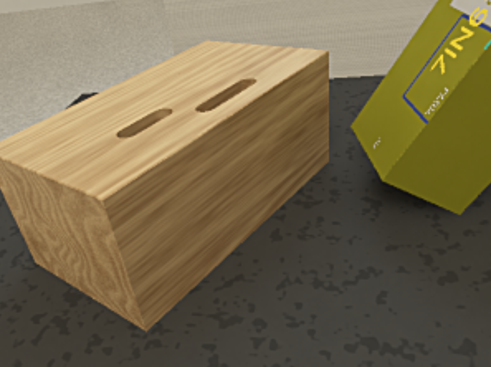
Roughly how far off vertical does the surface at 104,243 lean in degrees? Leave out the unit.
0
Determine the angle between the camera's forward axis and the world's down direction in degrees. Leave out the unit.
58
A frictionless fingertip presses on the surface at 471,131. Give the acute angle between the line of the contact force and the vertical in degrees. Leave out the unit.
90
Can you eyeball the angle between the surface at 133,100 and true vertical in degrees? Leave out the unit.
90
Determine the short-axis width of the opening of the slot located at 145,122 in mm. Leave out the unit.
11
